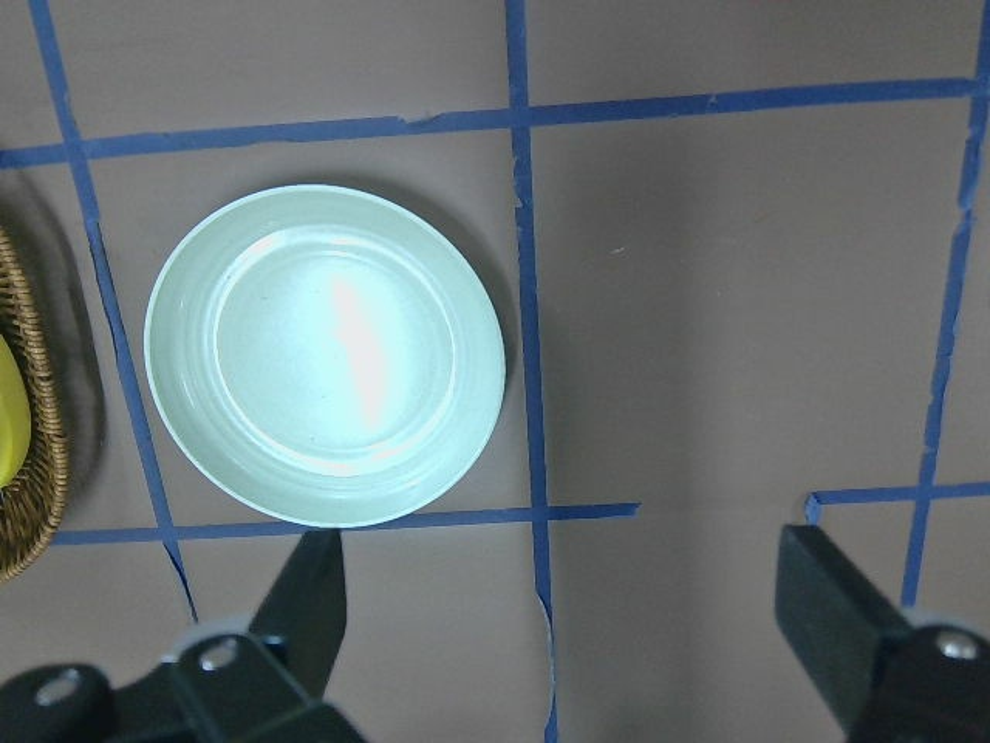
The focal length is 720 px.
Input: Is the plate located at (325,356) less than 21 in away from the gripper tips or not?
Output: Yep
